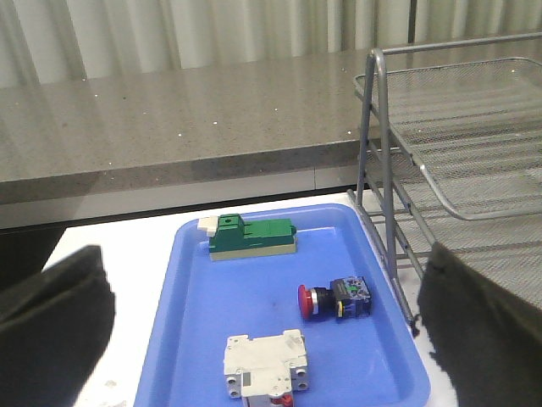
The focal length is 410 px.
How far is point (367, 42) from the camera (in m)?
1.23
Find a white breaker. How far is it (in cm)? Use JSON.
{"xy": [266, 368], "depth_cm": 38.0}
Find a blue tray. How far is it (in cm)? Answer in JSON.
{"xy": [364, 359], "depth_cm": 41.7}
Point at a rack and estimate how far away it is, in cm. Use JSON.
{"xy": [458, 157], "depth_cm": 44.8}
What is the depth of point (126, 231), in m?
0.66
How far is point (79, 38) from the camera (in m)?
1.11
